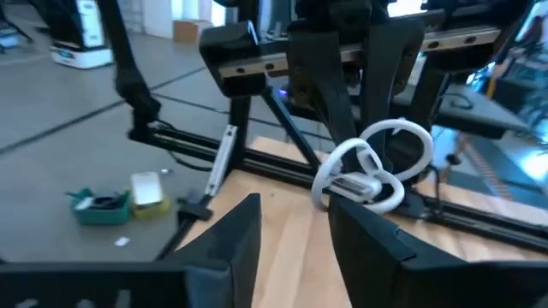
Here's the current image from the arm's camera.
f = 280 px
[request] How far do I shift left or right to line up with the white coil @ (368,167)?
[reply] Should be 4.0 cm right.
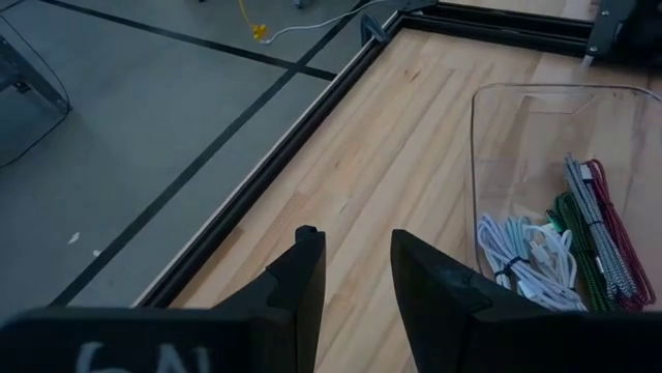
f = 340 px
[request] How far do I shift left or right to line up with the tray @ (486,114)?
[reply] Should be 20.7 cm right.
